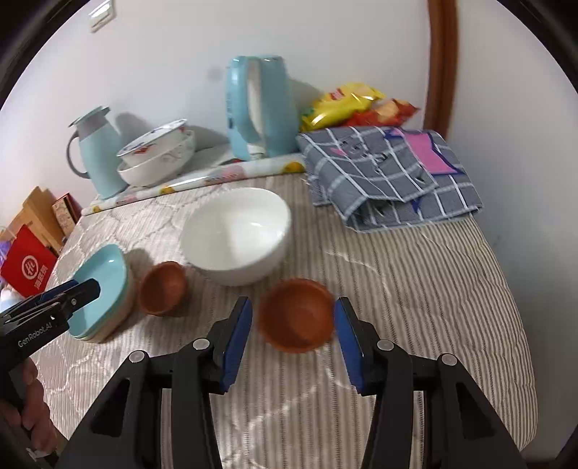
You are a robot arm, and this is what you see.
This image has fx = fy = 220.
(1) I'd like to know which is nearer the camera: the point at <372, 303> or the point at <374, 186>.
Solution: The point at <372, 303>
(2) I'd like to know which is nearer the camera: the point at <311, 89> or the point at <279, 365>.
Solution: The point at <279, 365>
(3) I'd like to know which is nearer the camera: the point at <288, 372> or the point at <163, 383>.
Solution: The point at <163, 383>
